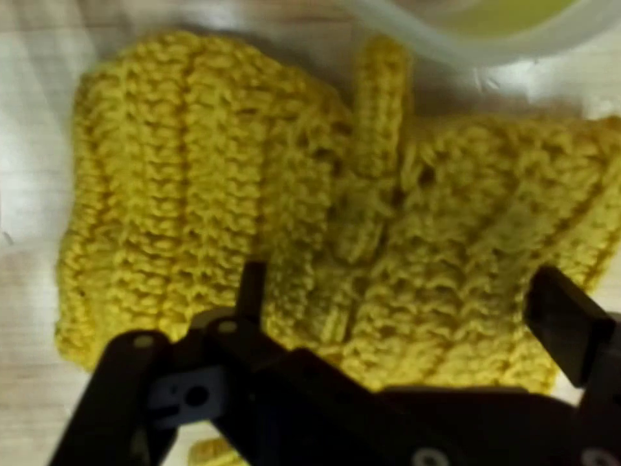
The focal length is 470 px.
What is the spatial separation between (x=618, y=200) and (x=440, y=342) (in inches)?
2.78

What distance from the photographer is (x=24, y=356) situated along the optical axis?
204 millimetres

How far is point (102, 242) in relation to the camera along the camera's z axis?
15.8 cm

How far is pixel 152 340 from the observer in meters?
0.107

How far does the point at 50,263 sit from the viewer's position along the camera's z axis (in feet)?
0.612

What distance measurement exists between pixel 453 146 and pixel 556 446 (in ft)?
0.278

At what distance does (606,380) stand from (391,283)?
0.067m

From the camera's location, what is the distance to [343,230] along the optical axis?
148 millimetres

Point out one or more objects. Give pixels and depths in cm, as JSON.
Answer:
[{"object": "yellow cloth", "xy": [176, 193], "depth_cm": 15.3}]

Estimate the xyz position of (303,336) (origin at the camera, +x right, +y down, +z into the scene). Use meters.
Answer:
(-0.002, 0.034, 0.155)

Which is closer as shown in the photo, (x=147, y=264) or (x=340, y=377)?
(x=340, y=377)

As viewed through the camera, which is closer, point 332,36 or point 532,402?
point 532,402

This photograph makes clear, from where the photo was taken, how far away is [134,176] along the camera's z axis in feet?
0.501

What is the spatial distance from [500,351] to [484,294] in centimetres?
2.2

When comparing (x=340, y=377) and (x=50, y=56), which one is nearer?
(x=340, y=377)

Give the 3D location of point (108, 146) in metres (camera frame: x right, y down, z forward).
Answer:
(-0.064, -0.028, 0.152)

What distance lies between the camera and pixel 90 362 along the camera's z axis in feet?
0.562

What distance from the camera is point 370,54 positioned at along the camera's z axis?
13.8 centimetres
